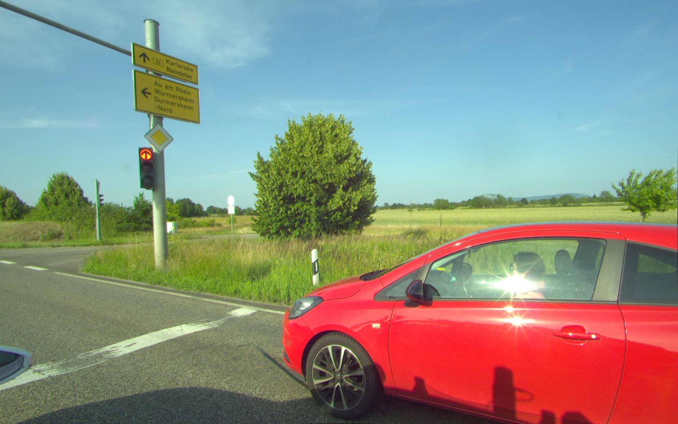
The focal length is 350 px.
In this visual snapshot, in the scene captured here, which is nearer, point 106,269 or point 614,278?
point 614,278

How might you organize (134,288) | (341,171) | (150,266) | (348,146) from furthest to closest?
(348,146) > (341,171) > (150,266) > (134,288)

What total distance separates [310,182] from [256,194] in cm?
315

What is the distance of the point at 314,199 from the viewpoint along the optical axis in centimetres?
1733

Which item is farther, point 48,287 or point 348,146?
point 348,146

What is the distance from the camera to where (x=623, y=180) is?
68.8 feet

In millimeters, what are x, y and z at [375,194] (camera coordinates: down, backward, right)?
(-1403, -20977, 2165)

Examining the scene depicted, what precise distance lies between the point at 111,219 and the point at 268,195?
18774 mm

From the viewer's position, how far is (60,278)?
9.38 m

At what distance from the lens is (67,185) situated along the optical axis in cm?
3840

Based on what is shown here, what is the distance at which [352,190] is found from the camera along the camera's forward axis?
1850cm

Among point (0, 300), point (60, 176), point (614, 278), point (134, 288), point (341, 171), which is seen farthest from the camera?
point (60, 176)

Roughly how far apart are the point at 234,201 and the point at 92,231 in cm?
1372

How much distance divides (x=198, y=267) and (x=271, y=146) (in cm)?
1023

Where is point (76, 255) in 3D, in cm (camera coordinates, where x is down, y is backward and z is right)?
(155, -1522, -1156)

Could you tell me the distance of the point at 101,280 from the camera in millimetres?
8922

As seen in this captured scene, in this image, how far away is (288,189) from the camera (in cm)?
1760

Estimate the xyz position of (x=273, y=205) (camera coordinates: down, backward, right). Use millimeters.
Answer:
(-620, -17292, -3293)

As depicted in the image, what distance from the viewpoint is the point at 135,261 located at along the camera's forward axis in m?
10.6

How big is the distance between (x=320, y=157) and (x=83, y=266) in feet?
34.7

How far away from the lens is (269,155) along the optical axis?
18.2 m

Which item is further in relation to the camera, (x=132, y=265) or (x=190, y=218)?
(x=190, y=218)

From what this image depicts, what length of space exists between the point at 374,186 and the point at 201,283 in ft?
42.9
